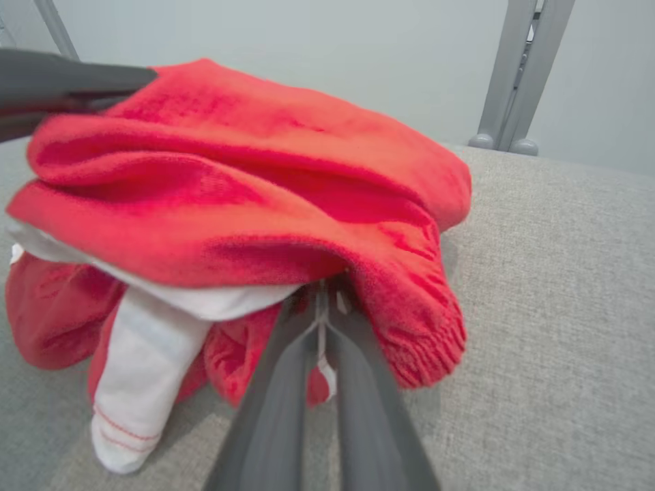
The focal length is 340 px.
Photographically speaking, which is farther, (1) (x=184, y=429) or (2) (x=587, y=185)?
(2) (x=587, y=185)

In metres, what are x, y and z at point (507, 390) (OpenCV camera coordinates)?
(0.069, 0.056, 0.131)

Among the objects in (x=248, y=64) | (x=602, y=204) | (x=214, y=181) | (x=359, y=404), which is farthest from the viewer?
(x=248, y=64)

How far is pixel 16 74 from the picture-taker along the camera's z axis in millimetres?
80

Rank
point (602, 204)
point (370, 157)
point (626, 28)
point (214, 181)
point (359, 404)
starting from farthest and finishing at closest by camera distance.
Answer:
point (626, 28)
point (602, 204)
point (370, 157)
point (214, 181)
point (359, 404)

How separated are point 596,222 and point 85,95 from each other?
25.4 cm

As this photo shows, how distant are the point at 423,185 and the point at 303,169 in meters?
0.04

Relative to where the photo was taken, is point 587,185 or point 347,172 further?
point 587,185

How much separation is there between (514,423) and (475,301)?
55 millimetres

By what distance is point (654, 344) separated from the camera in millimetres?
140

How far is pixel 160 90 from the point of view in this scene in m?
0.10

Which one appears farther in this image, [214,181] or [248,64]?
[248,64]

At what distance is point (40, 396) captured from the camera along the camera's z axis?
14.1cm

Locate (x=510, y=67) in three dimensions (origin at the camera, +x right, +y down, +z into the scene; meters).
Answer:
(0.255, -0.250, 0.475)

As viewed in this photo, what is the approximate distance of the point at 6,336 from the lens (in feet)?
0.54

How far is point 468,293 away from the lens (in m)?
0.17

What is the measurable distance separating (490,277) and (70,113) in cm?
18.4

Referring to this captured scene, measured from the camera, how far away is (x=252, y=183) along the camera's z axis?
8.6 centimetres

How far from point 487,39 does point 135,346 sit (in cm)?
56.0

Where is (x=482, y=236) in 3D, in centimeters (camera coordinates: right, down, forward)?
(8.7, -0.5, 19.4)

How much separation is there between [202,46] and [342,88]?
302 millimetres

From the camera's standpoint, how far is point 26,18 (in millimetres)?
684

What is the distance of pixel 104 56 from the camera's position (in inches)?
29.55
